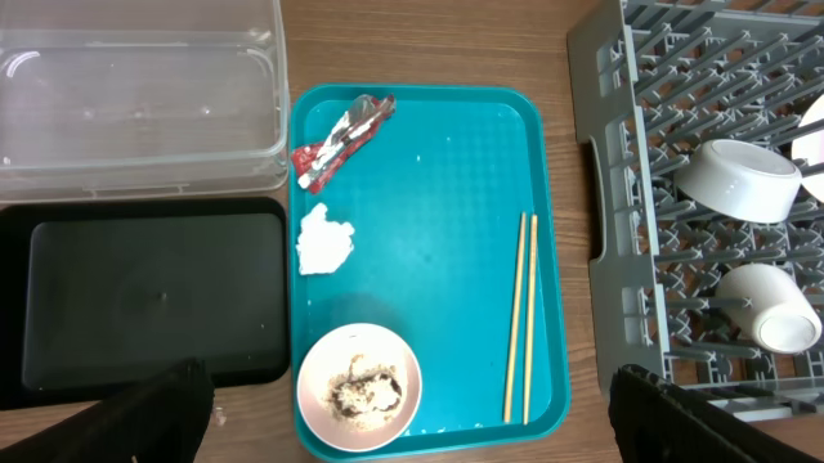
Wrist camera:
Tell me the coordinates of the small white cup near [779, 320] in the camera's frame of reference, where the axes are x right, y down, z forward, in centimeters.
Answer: (37.2, 8.9, 42.0)
